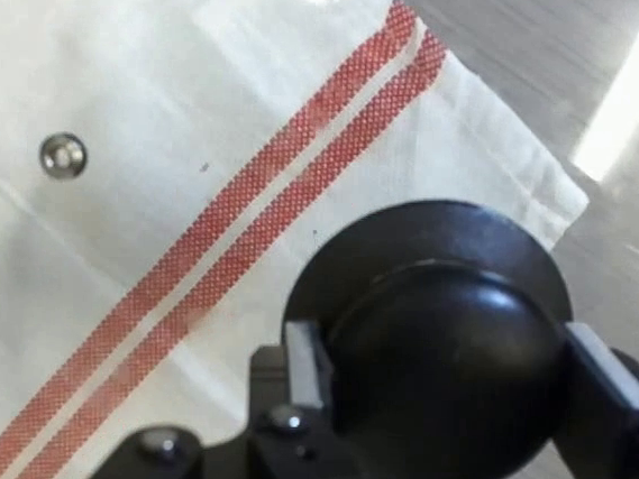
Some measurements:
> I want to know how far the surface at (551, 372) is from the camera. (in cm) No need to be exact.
about 14 cm
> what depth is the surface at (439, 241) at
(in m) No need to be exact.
about 0.15 m
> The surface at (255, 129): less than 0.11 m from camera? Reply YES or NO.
NO
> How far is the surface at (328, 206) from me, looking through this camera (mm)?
about 265 mm
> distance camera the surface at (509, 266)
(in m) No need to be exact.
about 0.15 m
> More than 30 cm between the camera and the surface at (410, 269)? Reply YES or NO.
NO
